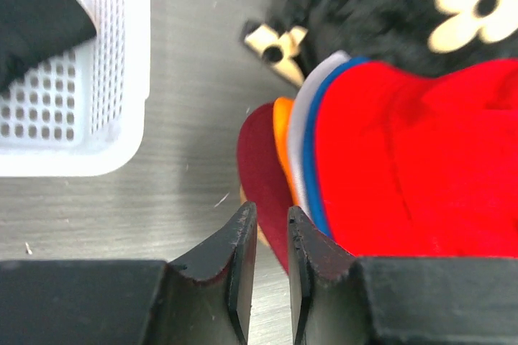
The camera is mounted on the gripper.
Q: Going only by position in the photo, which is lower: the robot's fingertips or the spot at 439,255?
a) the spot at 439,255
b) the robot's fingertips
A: a)
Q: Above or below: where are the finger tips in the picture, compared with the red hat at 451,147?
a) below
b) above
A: a)
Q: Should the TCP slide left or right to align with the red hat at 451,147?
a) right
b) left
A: a)
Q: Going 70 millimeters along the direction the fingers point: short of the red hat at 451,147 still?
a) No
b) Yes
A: a)
